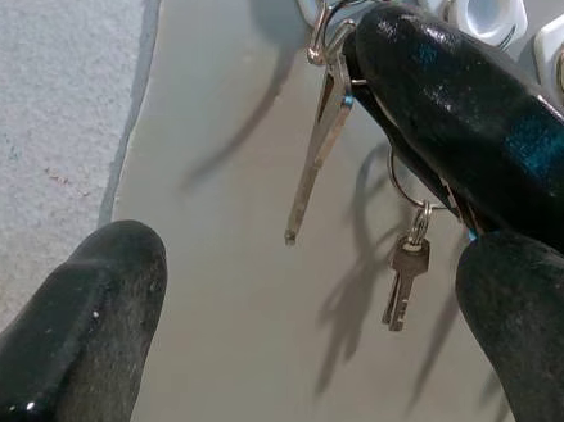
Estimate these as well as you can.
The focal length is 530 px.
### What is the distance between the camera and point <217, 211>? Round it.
approximately 18 centimeters

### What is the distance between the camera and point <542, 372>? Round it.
approximately 7 centimeters

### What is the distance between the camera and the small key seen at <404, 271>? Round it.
approximately 22 centimeters

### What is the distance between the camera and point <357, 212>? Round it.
approximately 21 centimeters

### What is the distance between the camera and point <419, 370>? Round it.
approximately 25 centimeters

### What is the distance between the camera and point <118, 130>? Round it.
approximately 17 centimeters

